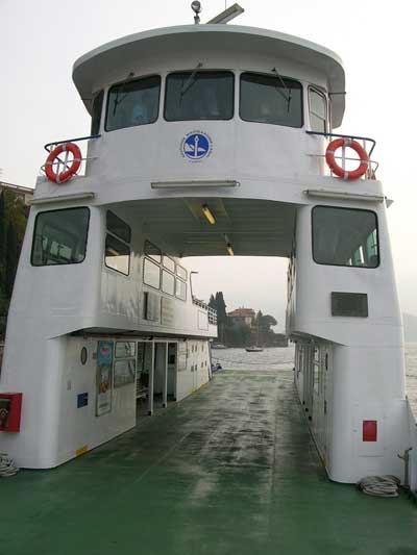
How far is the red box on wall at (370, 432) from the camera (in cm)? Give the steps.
Opposite edges: (369, 419), (369, 442)
Actual span: about 29.9 cm
Span in the image = 442 - 419 = 23 px
Focal length: about 500 px
Distance from the camera = focal length * actual span / span in the image = 500 * 29.9 / 23 = 650.0 cm
